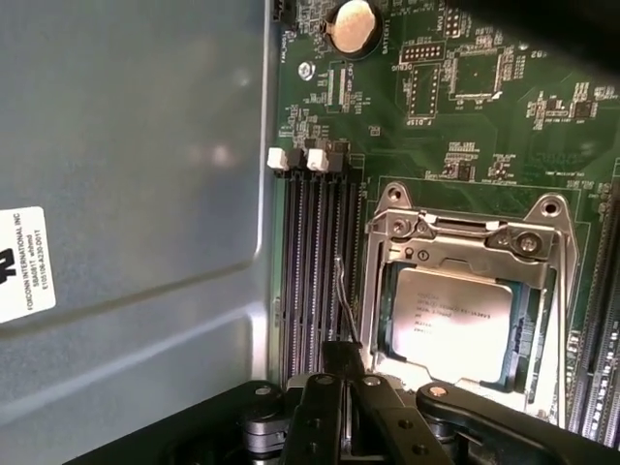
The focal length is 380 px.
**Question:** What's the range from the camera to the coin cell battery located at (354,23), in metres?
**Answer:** It's roughly 0.152 metres from the lens.

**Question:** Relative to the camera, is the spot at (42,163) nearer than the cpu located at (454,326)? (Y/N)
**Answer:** Y.

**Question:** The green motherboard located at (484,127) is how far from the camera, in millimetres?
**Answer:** 138 millimetres.

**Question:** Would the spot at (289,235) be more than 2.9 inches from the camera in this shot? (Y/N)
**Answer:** Y.

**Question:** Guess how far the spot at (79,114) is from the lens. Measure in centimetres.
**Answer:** Close to 11.1 centimetres.

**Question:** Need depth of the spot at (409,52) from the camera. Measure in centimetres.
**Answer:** Maybe 14.8 centimetres.

